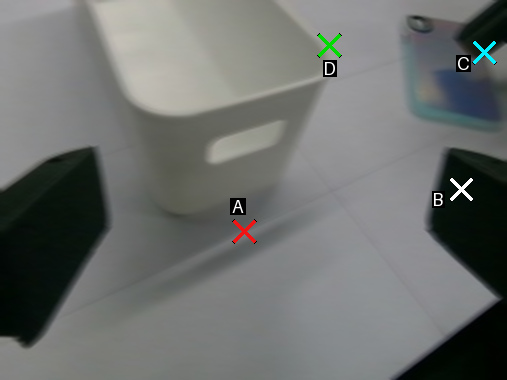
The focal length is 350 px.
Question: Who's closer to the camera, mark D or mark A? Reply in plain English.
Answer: Mark A is nearer.

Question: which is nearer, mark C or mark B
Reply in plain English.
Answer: Mark B, by the look of it.

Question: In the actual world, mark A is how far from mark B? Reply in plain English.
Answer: It comes to 0.144 m.

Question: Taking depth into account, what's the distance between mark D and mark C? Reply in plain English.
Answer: Roughly 0.129 m in a straight line.

